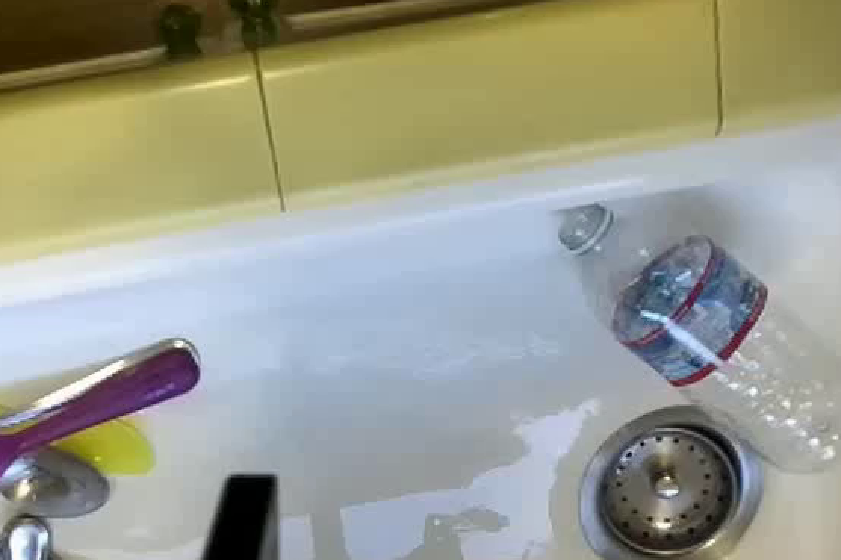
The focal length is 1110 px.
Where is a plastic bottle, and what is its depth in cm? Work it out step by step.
Pixel: (685, 306)
Edges: (668, 380), (753, 275)
Span in pixels = √((753 - 668)² + (380 - 275)²) = 135 px
Physical span ≈ 6.9 cm
Distance = focal length × physical span / span in pixels = 1110 × 6.9 / 135 = 56.7 cm
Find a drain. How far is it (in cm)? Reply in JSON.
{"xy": [672, 485], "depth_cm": 64.8}
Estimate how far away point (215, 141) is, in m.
0.373
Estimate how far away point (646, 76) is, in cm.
38.5
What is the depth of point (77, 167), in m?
0.370
